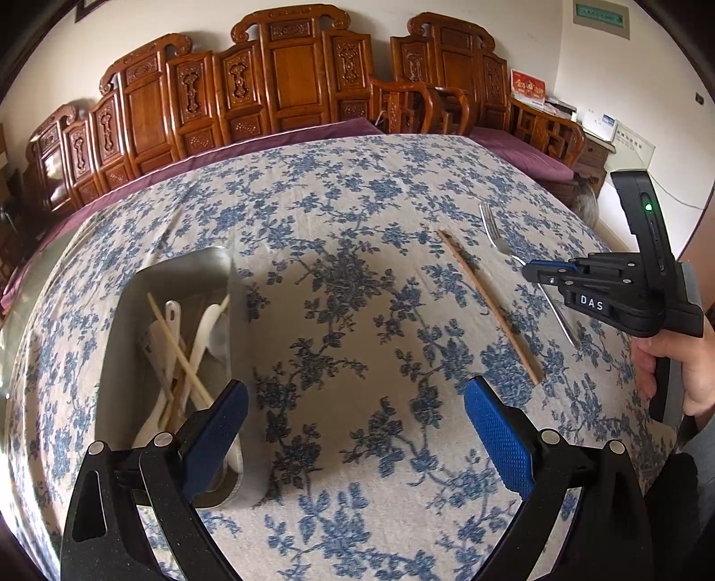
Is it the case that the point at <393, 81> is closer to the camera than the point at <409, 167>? no
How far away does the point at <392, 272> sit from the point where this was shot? The point at <392, 272> is at a depth of 10.7 inches.
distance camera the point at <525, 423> Seen from the camera, the point at <525, 423> lies at a depth of 2.9 inches.
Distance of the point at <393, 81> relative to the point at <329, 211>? The distance from the point at <329, 211> to the point at <393, 81> is 44.0 inches.
